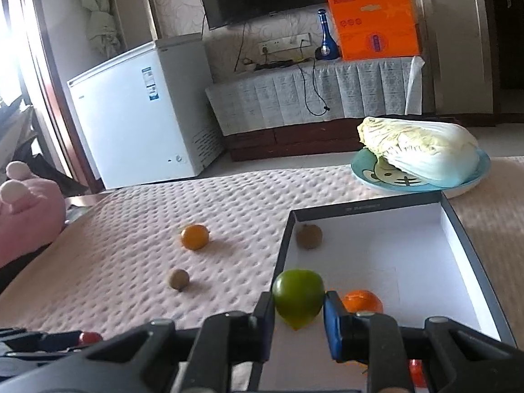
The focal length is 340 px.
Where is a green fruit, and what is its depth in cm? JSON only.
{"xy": [297, 291], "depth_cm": 13.6}
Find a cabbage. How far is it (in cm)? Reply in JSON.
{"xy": [436, 152], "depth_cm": 39.0}
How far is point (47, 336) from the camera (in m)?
0.24
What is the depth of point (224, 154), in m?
2.22
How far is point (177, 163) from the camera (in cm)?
190.5
